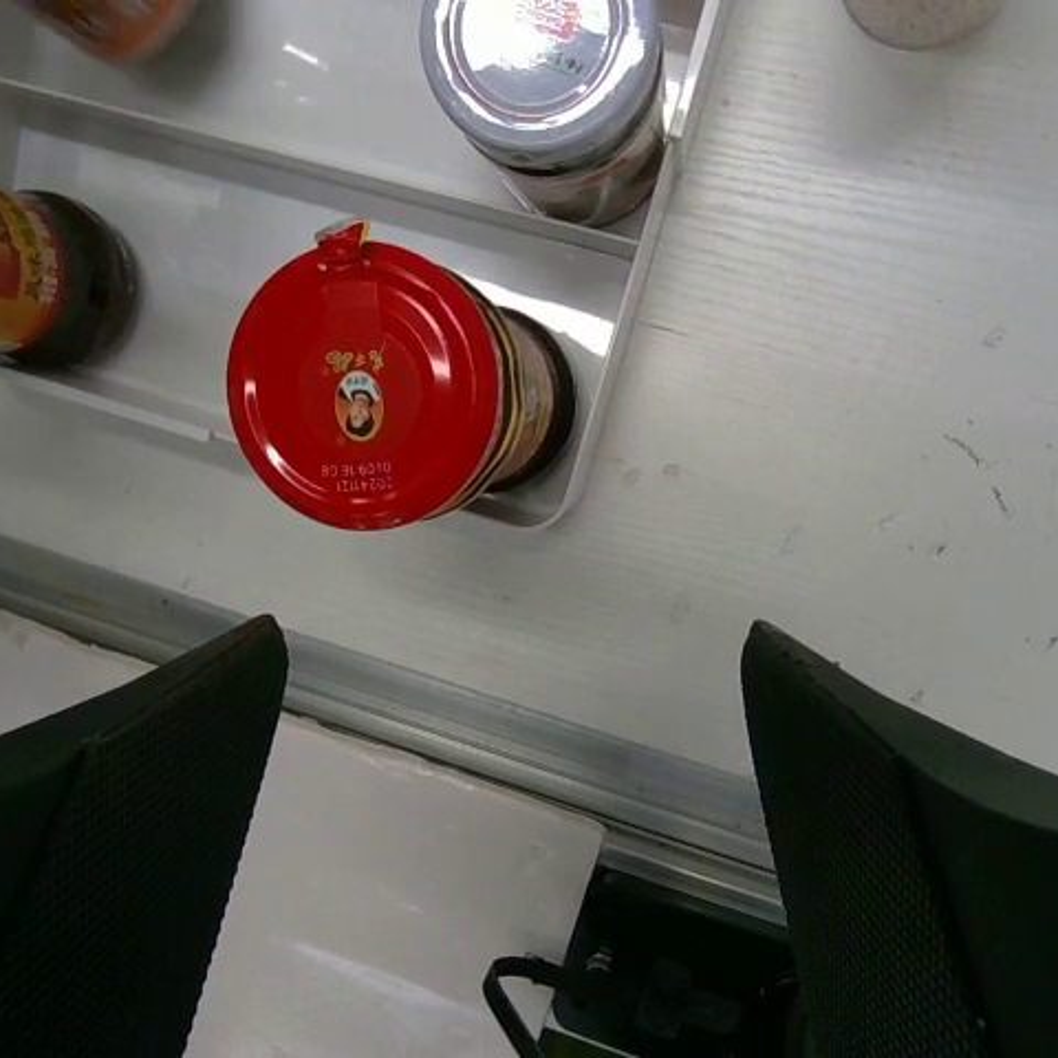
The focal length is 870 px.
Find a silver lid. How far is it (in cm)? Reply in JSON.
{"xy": [543, 80], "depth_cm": 21.5}
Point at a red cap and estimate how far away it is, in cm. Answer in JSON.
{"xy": [364, 382], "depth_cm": 19.0}
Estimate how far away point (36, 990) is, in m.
0.078
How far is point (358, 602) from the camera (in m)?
0.353
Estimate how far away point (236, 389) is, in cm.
19.6
